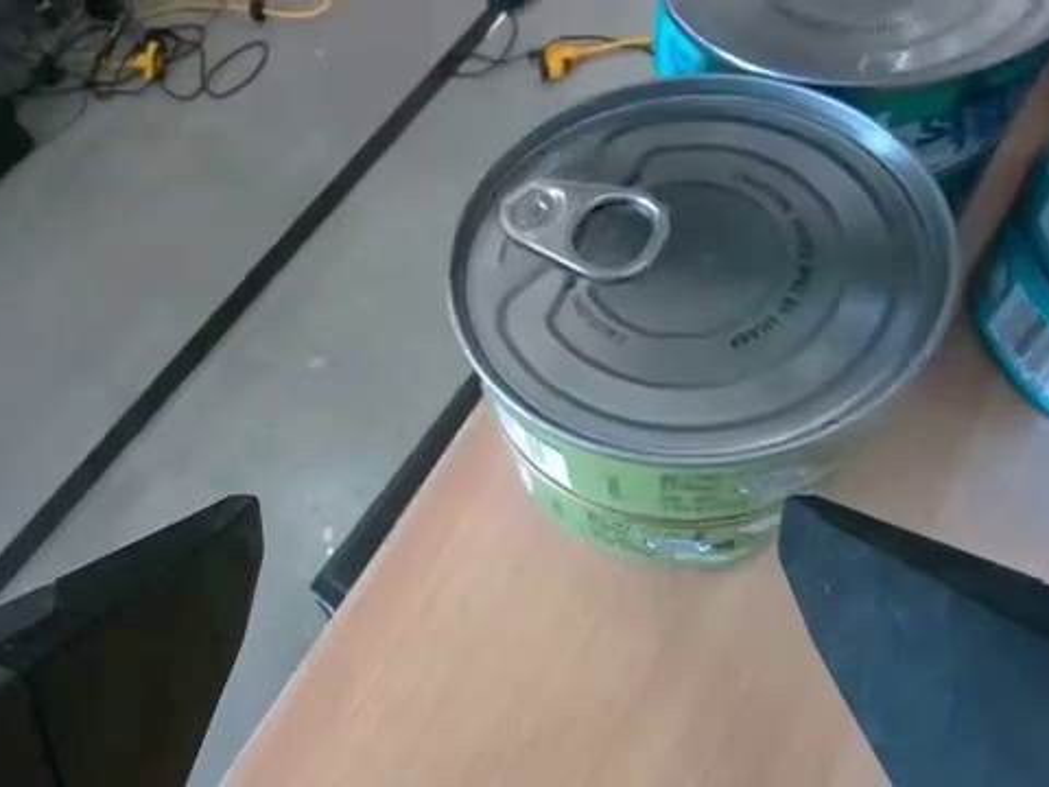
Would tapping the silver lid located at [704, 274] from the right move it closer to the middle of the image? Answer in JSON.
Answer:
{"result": "yes"}
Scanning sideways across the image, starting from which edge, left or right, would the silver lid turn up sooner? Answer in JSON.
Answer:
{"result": "right"}
